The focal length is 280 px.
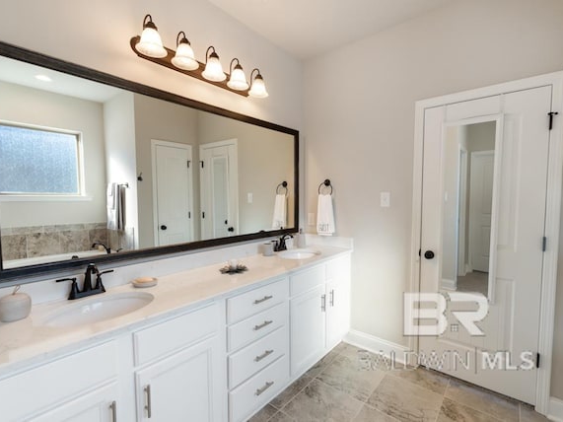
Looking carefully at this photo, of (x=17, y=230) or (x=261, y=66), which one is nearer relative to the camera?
(x=17, y=230)

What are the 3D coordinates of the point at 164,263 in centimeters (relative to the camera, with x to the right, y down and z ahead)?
(-73, 33, 174)

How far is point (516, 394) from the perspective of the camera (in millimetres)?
1819

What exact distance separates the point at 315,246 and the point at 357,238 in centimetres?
43

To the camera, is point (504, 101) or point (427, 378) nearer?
point (504, 101)

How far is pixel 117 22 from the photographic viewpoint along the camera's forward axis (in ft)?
4.99

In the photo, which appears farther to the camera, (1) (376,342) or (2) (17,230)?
(1) (376,342)

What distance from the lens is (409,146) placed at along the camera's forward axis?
217cm

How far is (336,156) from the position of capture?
258cm

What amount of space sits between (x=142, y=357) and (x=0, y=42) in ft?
4.73

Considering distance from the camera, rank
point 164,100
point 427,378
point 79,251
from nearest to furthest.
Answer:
1. point 79,251
2. point 164,100
3. point 427,378

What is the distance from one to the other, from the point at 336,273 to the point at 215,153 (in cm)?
140

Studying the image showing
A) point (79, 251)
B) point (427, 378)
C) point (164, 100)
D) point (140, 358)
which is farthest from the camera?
point (427, 378)

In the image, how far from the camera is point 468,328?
1993 millimetres

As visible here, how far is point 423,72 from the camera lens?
6.85 ft

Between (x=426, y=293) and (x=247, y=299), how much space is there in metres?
1.43

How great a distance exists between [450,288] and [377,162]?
1.12 metres

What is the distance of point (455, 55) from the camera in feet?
6.39

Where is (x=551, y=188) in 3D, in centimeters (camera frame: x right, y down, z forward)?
(161, -13, 163)

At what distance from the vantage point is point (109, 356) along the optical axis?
42.6 inches

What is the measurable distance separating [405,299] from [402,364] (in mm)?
533

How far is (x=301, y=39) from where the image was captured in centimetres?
241

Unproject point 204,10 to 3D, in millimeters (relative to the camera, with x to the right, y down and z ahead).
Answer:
(-526, -1375, 1913)
